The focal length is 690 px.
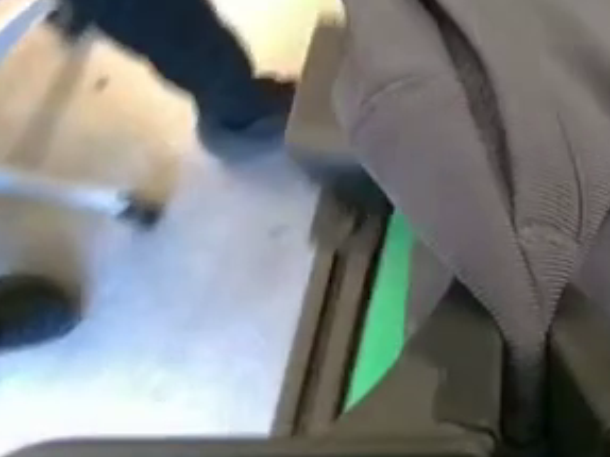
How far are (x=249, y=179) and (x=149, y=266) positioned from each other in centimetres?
19.9

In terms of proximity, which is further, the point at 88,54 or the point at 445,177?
the point at 88,54

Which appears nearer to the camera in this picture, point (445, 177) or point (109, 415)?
point (445, 177)

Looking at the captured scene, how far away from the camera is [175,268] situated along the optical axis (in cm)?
110.8

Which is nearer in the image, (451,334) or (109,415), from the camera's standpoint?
(451,334)

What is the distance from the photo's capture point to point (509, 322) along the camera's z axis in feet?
0.273

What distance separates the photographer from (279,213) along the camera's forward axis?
1.093m

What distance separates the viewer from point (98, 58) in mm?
1221

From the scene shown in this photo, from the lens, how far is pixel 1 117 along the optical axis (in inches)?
48.41

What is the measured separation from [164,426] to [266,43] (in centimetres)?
61.8

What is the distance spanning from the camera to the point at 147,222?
3.718 feet

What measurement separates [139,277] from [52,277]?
0.449 feet

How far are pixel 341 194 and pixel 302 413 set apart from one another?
0.075 metres

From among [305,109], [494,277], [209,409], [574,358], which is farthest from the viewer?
[209,409]

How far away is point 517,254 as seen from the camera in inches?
3.69

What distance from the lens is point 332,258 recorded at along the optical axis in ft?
0.807

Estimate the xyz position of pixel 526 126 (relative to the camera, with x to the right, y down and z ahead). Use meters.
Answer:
(0.037, -0.017, 0.109)

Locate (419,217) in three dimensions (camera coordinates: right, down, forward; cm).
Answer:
(1.8, -0.2, 10.4)

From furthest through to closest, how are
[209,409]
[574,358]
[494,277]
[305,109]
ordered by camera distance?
[209,409]
[305,109]
[494,277]
[574,358]

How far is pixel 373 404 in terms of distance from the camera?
2.54 inches

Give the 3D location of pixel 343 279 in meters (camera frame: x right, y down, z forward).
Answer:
(0.014, 0.017, 0.243)

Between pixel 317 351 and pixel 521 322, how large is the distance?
0.523 feet

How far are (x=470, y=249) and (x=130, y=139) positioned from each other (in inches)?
44.20
